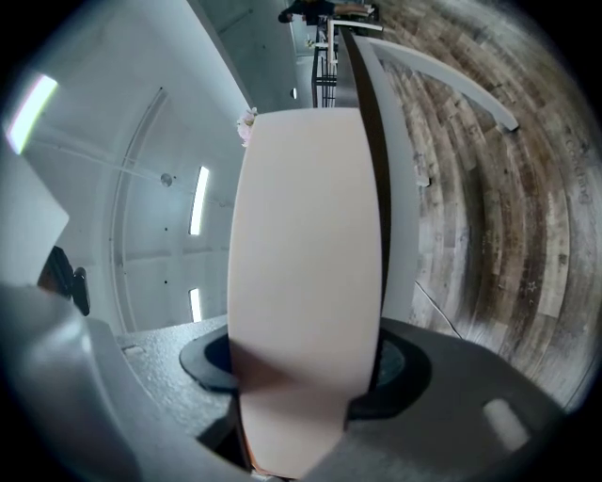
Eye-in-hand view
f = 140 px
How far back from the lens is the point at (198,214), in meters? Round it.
Depth: 2.17 meters.
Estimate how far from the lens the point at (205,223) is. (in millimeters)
The depth is 3354 millimeters.
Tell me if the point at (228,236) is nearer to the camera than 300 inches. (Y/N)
Y
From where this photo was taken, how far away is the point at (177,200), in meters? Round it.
Looks like 2.37 meters.
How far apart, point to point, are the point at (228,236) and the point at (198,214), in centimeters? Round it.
Best guess: 240 centimeters.
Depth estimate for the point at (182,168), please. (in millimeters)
Somewhere near 2321 millimeters.
